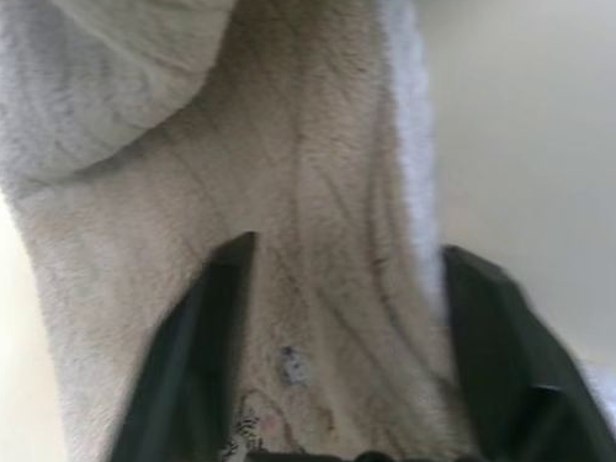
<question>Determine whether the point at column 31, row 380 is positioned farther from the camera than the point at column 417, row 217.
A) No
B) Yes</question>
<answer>B)</answer>
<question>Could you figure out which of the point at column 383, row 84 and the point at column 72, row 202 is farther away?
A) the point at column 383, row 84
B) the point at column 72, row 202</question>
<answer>B)</answer>
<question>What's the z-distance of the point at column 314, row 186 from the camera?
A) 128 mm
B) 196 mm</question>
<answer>A)</answer>
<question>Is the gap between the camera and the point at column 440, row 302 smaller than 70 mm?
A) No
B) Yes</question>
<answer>A)</answer>
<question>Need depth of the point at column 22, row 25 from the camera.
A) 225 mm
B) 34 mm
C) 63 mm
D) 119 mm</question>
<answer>D)</answer>
